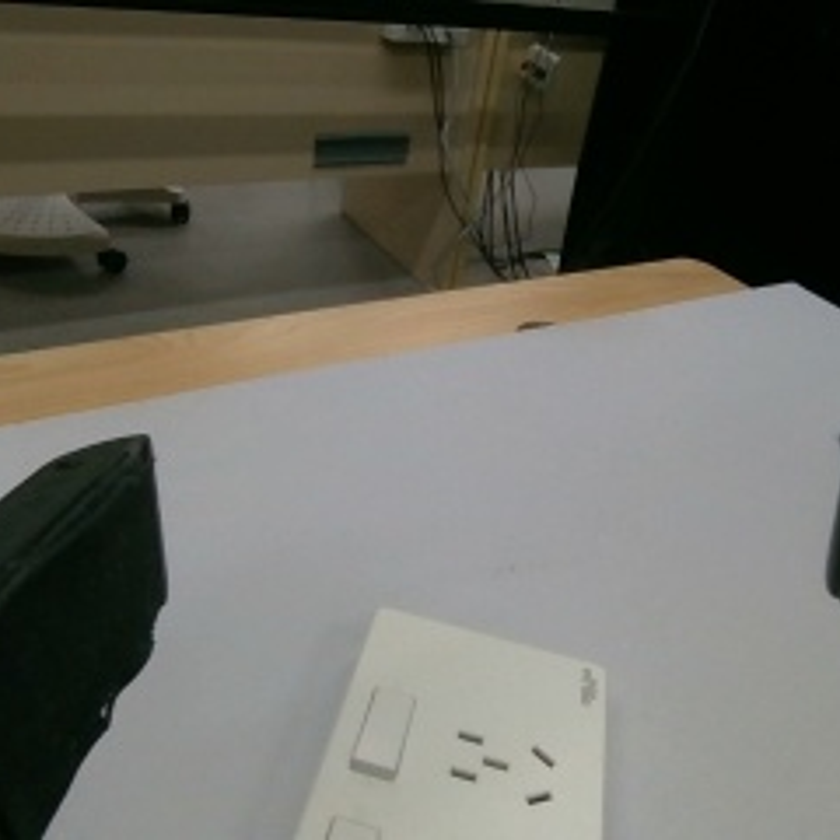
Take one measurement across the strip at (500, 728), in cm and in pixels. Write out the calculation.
Physical size ≈ 8.7 cm
Edges: (337, 724), (602, 731)
Apparent size = √((602 - 337)² + (731 - 724)²) = 265 px
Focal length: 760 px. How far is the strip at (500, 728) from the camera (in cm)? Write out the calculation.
Distance from the camera = focal length · physical size / apparent size = 760 · 8.7 / 265 = 25.0 cm
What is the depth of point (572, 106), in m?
1.72
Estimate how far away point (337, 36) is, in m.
1.40
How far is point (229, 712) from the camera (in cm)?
26.2
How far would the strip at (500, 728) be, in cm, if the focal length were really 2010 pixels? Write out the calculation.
Distance from the camera = focal length · physical size / apparent size = 2010 · 8.7 / 265 = 66.0 cm
